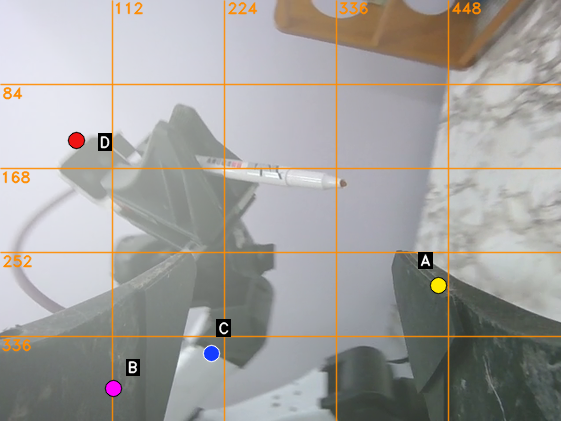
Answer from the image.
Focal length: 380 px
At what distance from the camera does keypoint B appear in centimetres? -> 8.8 cm.
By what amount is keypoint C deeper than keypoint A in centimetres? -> 27.9 cm.
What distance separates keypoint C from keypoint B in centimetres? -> 31.0 cm.
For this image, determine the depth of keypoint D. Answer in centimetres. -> 71.9 cm.
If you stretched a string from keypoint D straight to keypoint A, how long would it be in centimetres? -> 75.7 cm.
